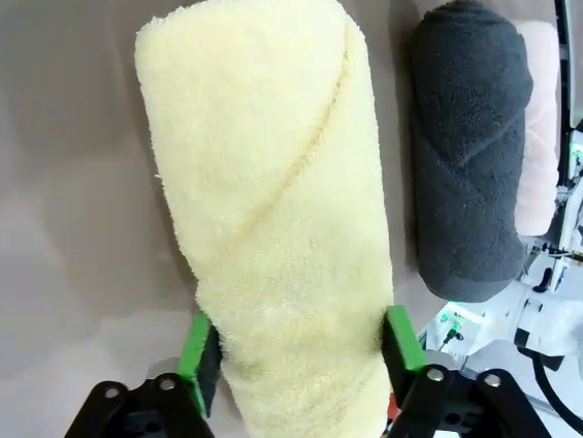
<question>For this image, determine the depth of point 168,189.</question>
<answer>Estimated at 11.9cm.</answer>
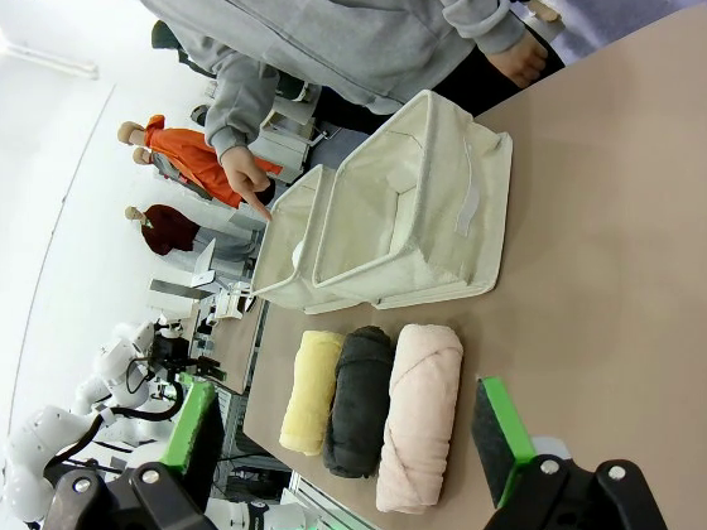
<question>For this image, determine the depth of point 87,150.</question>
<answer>Estimated at 437.0cm.</answer>
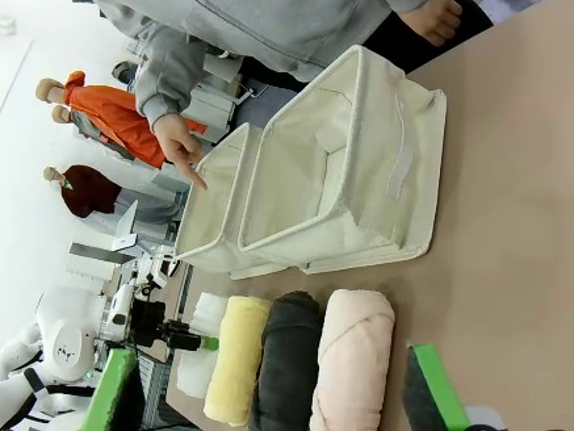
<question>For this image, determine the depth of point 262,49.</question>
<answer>Estimated at 80.0cm.</answer>
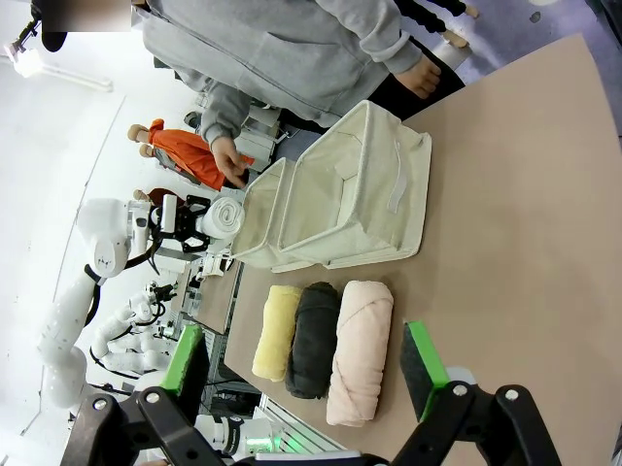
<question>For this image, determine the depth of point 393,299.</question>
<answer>Estimated at 52.8cm.</answer>
